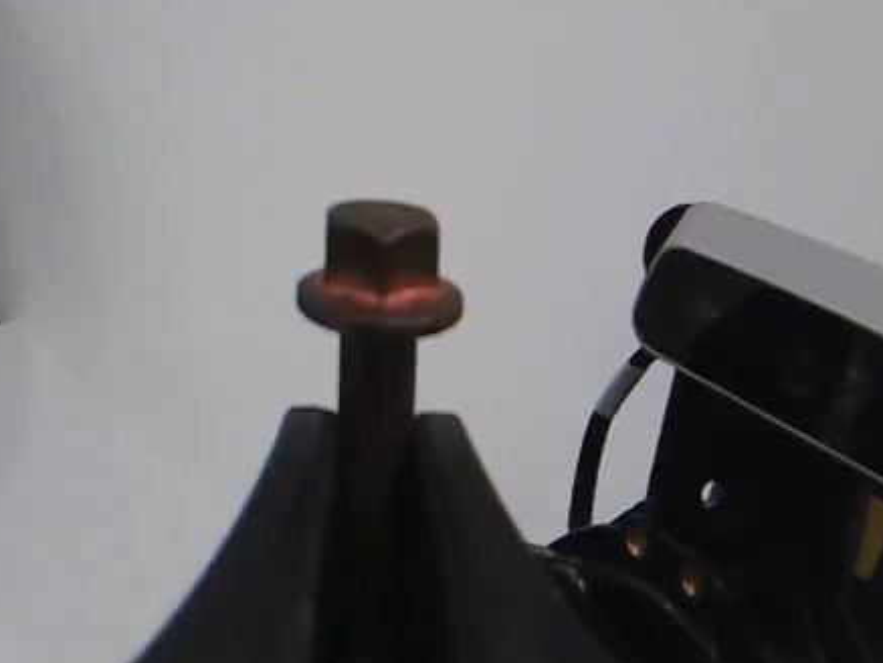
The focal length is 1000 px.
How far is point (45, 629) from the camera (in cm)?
47.2
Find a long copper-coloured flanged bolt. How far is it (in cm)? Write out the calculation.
Location: (380, 292)
Opposite edges: (371, 200), (406, 615)
Size in pixels = sqrt((406 - 371)**2 + (615 - 200)**2) = 416 px
True size ~ 4.5 cm
Depth = focal length * true size / size in pixels = 1000 * 4.5 / 416 = 10.8 cm
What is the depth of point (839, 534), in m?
0.18
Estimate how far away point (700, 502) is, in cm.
19.3
